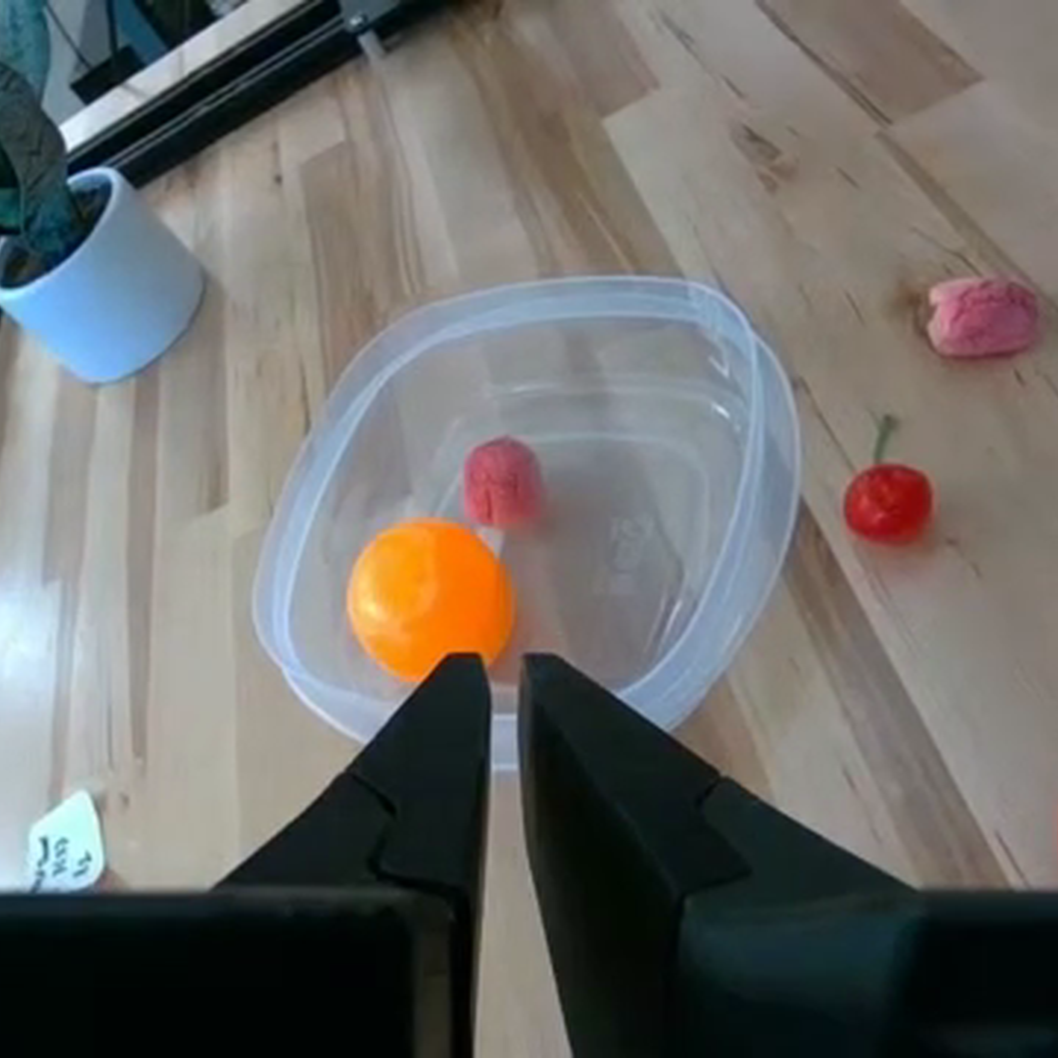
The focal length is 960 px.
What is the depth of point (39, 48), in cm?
42.4
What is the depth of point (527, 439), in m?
0.364
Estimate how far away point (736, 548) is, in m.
0.299
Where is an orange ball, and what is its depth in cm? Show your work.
Position in the image: (430, 598)
Opposite edges: (347, 613), (508, 580)
Apparent size = √((508 − 347)² + (613 − 580)²) = 164 px
Real size ≈ 5.3 cm
Depth = focal length × real size ÷ apparent size = 960 × 5.3 ÷ 164 = 31.0 cm
